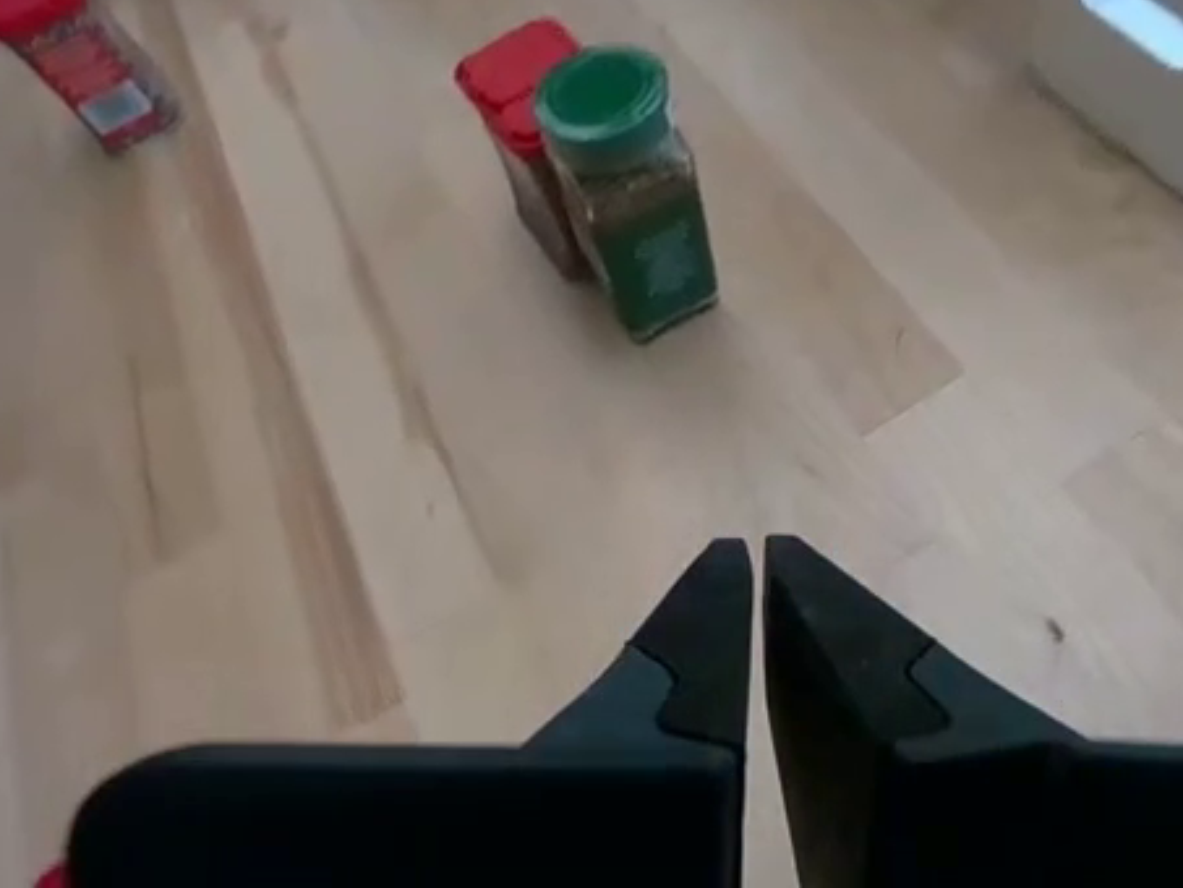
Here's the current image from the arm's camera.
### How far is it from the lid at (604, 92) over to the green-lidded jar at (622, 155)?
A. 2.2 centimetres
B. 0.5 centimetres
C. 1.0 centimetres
A.

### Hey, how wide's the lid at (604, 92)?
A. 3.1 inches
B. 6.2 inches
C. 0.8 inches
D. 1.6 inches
D.

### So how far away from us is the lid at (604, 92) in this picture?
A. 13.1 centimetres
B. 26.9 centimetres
B.

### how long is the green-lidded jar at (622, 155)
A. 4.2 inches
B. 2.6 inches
A.

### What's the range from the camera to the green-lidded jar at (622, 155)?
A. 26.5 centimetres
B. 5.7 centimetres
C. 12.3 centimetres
A.

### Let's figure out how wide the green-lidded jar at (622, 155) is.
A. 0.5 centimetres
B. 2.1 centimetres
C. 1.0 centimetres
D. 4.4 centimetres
D.

